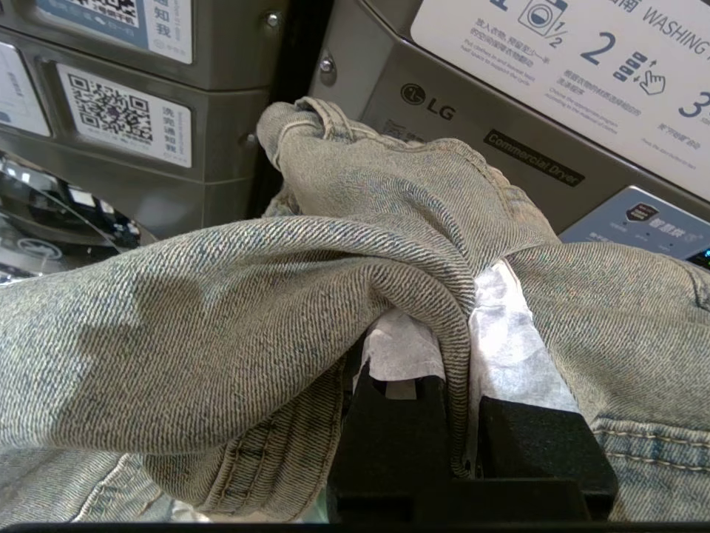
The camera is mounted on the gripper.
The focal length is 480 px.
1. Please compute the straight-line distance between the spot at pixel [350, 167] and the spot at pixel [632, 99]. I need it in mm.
209 millimetres or so.
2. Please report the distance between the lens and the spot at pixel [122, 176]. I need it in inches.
I'd estimate 20.6 inches.
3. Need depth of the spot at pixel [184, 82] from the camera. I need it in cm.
The camera is 38.7 centimetres from the spot at pixel [184, 82].
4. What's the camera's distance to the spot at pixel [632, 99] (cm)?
26.3 centimetres.
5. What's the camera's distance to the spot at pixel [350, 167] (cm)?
Looks like 14.9 centimetres.
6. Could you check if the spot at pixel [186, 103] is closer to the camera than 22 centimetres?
no
